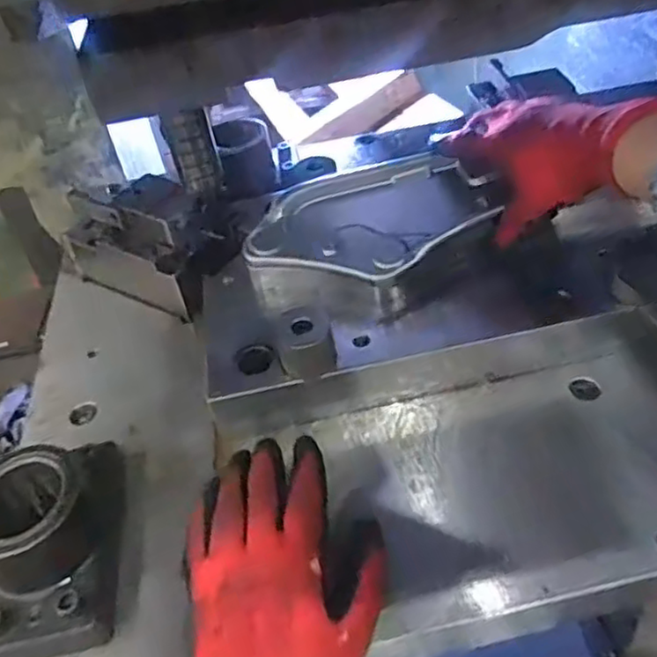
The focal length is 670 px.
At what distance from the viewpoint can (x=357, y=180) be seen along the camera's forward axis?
1.879ft

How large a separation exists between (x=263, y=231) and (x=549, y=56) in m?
1.043

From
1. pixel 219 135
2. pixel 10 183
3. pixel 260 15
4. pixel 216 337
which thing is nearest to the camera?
pixel 260 15

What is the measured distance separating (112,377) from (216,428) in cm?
11.9

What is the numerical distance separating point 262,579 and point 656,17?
1026 mm

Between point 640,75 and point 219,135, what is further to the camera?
point 640,75

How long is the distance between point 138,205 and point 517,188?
12.89 inches

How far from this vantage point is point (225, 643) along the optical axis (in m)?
0.375

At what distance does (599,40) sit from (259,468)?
111.2cm

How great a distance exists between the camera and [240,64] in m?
0.320

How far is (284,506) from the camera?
414 mm

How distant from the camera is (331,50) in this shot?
318 mm

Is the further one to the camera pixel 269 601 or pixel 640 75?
pixel 640 75

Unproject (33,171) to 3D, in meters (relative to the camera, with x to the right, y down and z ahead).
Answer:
(-0.408, -0.219, 0.915)

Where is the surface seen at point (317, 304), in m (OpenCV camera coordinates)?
(-0.009, -0.021, 0.543)

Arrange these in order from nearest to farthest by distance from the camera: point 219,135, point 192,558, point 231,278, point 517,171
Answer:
1. point 192,558
2. point 517,171
3. point 231,278
4. point 219,135

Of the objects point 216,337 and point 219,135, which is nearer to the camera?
point 216,337

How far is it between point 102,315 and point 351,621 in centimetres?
36.8

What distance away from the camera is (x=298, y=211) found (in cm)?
55.6

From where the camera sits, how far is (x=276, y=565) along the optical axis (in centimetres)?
38.9

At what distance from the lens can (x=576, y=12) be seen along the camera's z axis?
319mm

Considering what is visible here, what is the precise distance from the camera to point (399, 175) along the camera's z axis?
0.569m

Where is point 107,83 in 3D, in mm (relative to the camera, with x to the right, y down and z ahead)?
(-105, -117, 309)
